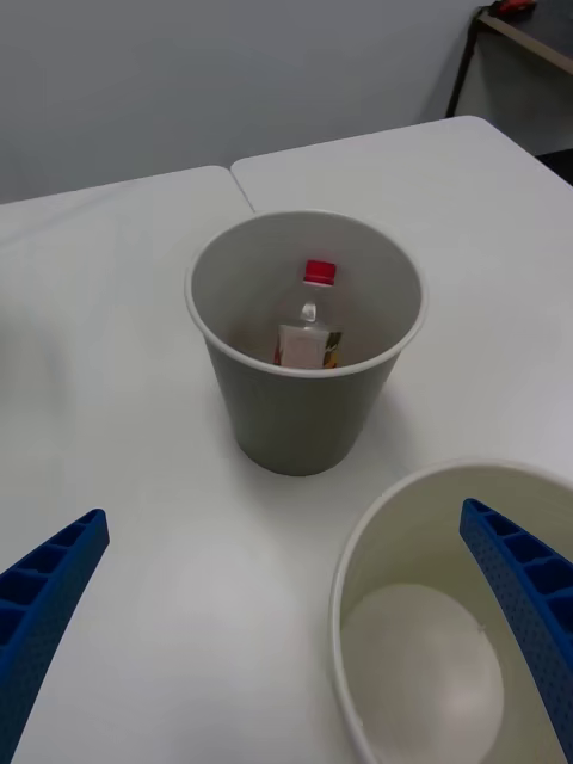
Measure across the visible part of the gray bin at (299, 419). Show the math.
Physical span ≈ 18.7 cm
Edge pixels: (191, 279), (383, 383)
Span in the image = √((383 − 191)² + (383 − 279)²) = 218 px
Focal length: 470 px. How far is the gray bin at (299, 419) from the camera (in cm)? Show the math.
Distance = focal length × physical span ÷ span in the image = 470 × 18.7 ÷ 218 = 40.3 cm
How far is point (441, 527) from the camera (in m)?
0.368
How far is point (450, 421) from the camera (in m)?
0.584
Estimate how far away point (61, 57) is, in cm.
133.9
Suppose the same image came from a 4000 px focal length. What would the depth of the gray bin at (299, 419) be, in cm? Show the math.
Distance = focal length × physical span ÷ span in the image = 4000 × 18.7 ÷ 218 = 343.1 cm
